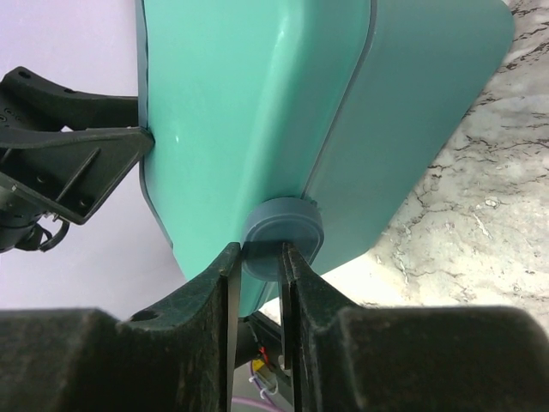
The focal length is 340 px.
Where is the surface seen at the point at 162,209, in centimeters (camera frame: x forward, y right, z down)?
(24.6, -8.3, 0.2)

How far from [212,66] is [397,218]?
7.52 inches

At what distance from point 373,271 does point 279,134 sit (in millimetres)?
218

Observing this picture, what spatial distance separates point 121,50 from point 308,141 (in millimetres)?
619

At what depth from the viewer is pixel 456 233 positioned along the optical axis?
0.757 feet

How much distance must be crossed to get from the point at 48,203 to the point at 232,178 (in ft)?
0.523

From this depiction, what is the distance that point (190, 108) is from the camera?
165 millimetres

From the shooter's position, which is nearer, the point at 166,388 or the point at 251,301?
the point at 166,388

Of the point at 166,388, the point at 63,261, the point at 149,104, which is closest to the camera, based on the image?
the point at 166,388

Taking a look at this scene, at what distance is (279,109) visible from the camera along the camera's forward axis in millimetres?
115

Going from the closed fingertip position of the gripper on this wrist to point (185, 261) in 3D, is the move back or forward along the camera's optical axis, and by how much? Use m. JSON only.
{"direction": "forward", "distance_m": 0.080}

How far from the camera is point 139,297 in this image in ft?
2.321

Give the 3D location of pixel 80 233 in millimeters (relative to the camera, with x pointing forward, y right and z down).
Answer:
(621, -363, 49)

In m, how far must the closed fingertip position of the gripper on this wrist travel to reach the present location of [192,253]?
0.081

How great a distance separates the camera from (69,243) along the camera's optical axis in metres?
0.615

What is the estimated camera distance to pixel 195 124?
166 millimetres

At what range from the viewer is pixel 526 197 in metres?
0.192

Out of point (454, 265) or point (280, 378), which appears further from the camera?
point (280, 378)

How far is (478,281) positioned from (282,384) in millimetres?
379

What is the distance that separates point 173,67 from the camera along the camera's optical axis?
0.553 ft

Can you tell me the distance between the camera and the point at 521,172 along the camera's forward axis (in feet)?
0.628

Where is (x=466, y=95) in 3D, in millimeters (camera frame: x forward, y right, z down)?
(184, 104, -61)

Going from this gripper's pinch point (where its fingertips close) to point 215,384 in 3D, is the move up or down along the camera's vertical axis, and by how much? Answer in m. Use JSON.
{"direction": "down", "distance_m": 0.022}

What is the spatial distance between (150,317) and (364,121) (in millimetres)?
113

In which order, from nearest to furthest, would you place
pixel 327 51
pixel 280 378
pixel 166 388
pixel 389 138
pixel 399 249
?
pixel 166 388
pixel 327 51
pixel 389 138
pixel 399 249
pixel 280 378

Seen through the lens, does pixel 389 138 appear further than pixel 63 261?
No

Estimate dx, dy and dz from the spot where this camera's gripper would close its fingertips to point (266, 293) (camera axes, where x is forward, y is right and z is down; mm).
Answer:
(56, 1, 34)
